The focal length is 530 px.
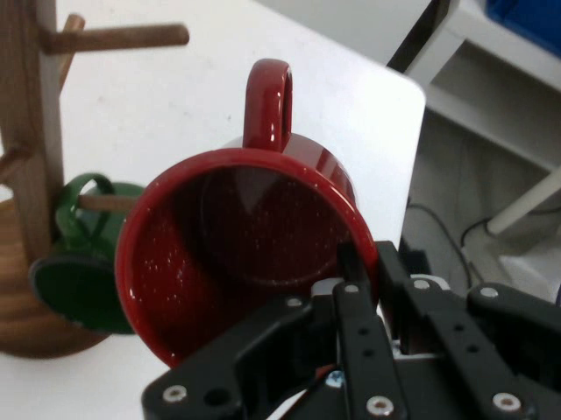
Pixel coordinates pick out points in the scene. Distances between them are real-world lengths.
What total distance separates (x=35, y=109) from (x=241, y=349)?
18.3 cm

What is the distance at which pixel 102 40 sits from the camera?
22.1 centimetres

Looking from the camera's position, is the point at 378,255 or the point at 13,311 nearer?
the point at 378,255

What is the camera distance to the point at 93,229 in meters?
0.340

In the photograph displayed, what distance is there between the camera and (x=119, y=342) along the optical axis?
43.2 centimetres

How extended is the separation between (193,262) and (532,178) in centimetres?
162.7

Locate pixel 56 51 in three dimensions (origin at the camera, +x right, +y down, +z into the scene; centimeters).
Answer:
(-9.5, -6.7, 22.7)

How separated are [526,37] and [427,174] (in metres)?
0.482

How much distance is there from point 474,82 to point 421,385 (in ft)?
4.643

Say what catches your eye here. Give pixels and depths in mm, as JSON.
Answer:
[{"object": "green mug", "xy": [80, 272], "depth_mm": 334}]

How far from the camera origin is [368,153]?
25.47 inches

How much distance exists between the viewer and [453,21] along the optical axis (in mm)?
1106

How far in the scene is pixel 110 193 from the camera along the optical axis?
364 millimetres

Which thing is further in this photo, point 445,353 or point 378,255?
point 378,255

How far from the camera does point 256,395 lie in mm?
129

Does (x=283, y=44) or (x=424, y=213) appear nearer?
(x=283, y=44)

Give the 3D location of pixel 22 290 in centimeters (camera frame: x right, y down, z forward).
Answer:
(-19.9, 6.3, 41.2)

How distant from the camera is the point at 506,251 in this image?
1.432 meters
